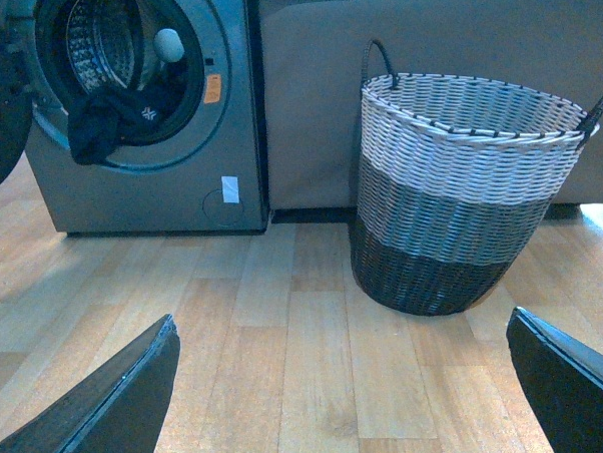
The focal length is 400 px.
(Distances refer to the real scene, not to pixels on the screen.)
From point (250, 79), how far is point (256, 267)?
0.459m

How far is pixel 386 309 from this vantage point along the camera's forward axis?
0.895 metres

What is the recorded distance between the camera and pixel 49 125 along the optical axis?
98.8 cm

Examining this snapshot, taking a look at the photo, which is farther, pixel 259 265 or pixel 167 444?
pixel 259 265

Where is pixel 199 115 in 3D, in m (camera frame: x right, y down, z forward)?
(-0.248, -0.270, 0.975)

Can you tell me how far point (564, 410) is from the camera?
0.269 ft

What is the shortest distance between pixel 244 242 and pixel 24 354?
22.25 inches

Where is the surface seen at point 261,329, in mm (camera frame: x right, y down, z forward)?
(-84, 219, 848)

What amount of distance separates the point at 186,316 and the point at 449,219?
589mm

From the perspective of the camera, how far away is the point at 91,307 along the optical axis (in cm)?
91.6

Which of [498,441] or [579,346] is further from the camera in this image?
[498,441]

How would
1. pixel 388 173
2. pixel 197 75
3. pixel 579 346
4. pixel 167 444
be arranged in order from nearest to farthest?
1. pixel 579 346
2. pixel 167 444
3. pixel 388 173
4. pixel 197 75

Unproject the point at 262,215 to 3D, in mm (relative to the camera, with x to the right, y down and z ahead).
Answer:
(-111, -30, 1149)

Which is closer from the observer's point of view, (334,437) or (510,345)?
(510,345)

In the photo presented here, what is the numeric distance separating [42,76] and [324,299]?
2.689ft

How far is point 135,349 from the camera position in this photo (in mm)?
85

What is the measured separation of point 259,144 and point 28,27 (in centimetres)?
56.7

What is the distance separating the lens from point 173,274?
1.013m

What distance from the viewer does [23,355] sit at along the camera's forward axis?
79.6 cm

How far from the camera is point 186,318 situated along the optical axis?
34.68 inches

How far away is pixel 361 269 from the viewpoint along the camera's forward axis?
93.7cm

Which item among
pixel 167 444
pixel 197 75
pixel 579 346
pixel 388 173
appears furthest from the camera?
pixel 197 75

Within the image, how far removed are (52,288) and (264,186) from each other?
1.971 feet
